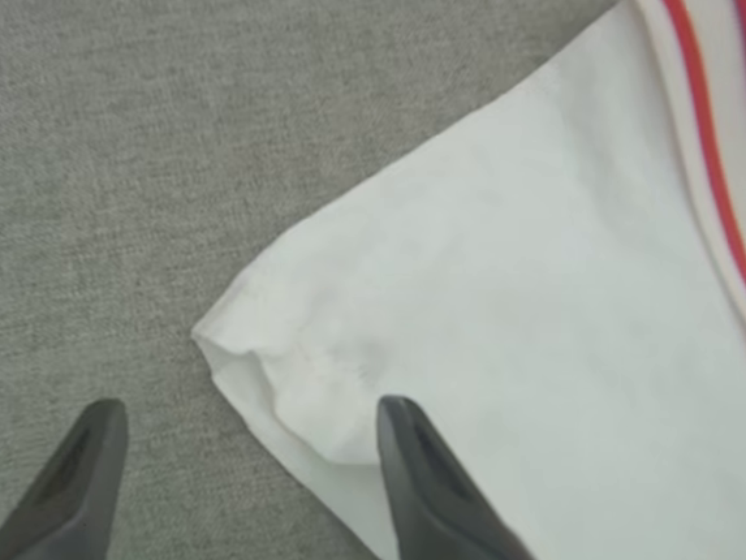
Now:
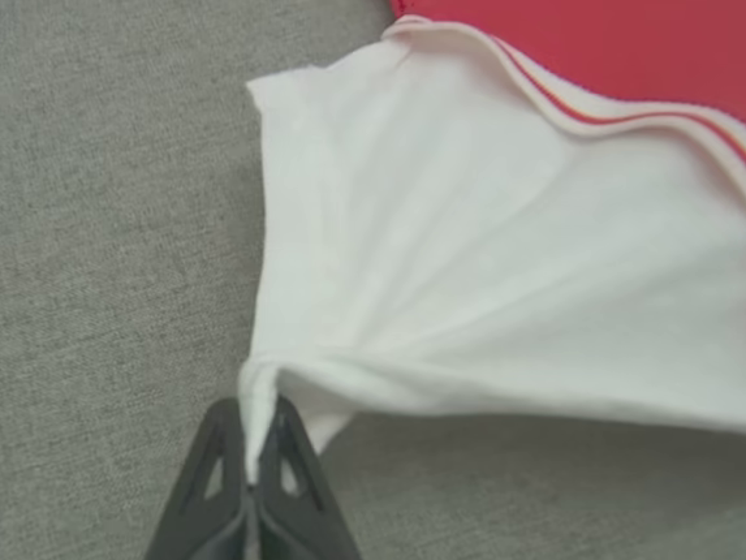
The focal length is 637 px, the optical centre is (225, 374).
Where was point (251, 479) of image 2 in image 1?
moved
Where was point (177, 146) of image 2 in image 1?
out of view
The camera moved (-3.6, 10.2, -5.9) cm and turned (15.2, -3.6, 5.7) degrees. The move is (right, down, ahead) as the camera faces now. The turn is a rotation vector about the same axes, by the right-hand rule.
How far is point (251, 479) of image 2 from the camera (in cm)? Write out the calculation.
Same point in image 1: it moved, so can't triangulate
Depth: about 8.6 cm
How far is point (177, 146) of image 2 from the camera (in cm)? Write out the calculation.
Same point in image 1: out of view, so can't triangulate
Depth: about 18.6 cm
